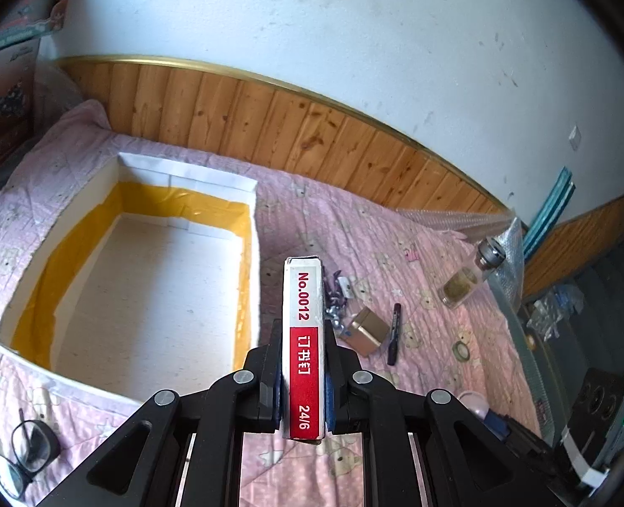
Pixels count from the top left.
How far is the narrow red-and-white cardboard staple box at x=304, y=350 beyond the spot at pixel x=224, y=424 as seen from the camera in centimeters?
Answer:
2.8 centimeters
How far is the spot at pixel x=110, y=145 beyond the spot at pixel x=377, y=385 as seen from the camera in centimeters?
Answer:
39.4 centimeters
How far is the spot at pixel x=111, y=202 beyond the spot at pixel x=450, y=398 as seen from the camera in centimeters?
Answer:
23.2 centimeters
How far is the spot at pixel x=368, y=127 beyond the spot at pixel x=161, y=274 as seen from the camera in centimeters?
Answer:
28.6 centimeters
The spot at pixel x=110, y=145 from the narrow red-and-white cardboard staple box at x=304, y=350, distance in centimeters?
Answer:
70.9 centimeters
